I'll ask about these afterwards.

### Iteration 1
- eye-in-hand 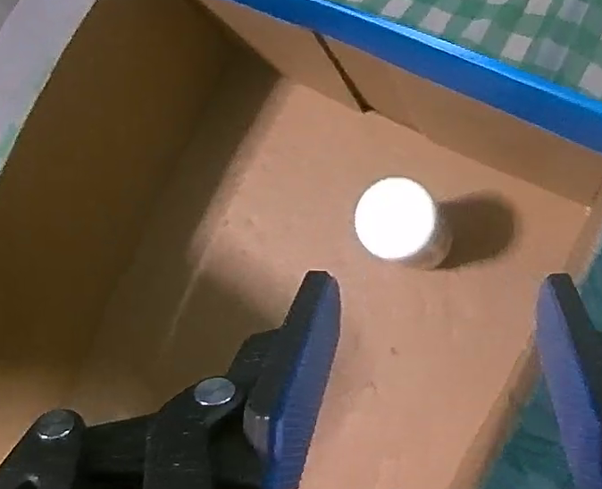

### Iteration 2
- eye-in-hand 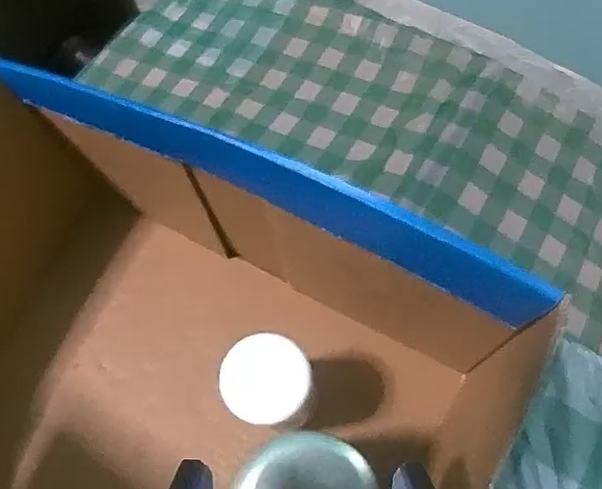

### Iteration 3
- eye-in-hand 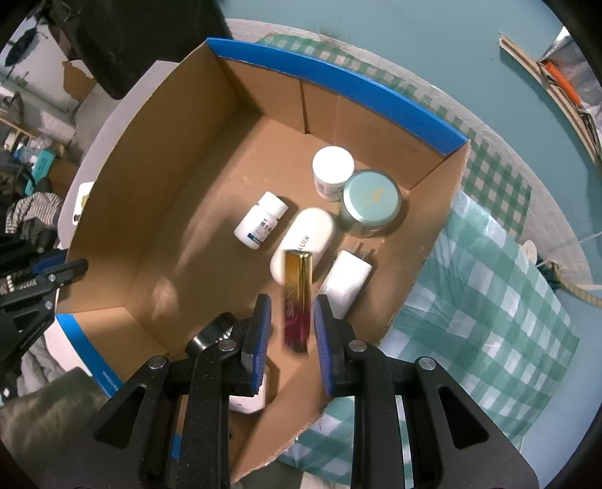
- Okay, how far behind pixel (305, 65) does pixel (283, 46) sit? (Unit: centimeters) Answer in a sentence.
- Pixel (283, 46) sits 49.2 cm further back.
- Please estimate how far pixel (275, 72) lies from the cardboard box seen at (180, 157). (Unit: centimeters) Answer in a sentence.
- It's about 12.9 cm.
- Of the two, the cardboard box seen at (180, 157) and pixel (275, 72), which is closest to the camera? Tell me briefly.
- Going with pixel (275, 72).
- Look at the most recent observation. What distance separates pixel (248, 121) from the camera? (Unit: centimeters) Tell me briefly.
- Approximately 23.7 cm.
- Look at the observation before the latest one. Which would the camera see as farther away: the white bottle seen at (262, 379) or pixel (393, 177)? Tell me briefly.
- pixel (393, 177)
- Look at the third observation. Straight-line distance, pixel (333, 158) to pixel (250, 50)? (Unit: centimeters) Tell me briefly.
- 11.2 cm
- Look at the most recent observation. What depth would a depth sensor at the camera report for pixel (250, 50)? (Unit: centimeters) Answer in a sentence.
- I'd estimate 13.3 cm.
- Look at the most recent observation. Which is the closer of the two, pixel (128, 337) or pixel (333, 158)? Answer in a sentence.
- I'd say pixel (333, 158).
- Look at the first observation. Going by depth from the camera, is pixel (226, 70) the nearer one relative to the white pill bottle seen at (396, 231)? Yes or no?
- No
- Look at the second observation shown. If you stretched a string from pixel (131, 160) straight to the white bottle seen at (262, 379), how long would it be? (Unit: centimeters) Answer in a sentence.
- It's about 10.0 cm.
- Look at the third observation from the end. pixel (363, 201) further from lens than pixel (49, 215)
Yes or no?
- No
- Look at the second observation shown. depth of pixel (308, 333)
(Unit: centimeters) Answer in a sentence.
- It's about 23.0 cm away.
